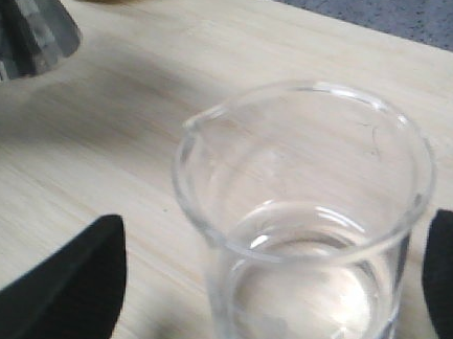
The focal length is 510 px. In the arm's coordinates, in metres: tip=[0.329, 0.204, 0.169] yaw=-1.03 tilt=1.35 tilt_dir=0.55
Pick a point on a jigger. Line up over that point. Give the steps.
Jigger: at (18, 30)
Going straight down, the gripper lands at: (291, 311)
Offset right in the image ≈ -0.090 m
Offset up in the image ≈ 0.085 m
Image right, in the arm's axes = (cos(yaw), sin(yaw)) = (cos(-1.03), sin(-1.03)) = (0.515, -0.857)
Image up, in the arm's axes = (-sin(yaw), cos(yaw)) = (0.857, 0.515)
Move = offset right * image right + offset up * image up = -0.090 * (0.515, -0.857) + 0.085 * (0.857, 0.515) = (0.026, 0.121) m
Goal = tip + move = (0.329, 0.204) + (0.026, 0.121) = (0.355, 0.325) m
Length of the move = sqrt(0.026^2 + 0.121^2) = 0.124 m
Lined up already (within 0.02 m)? 0.124 >= 0.02, so no
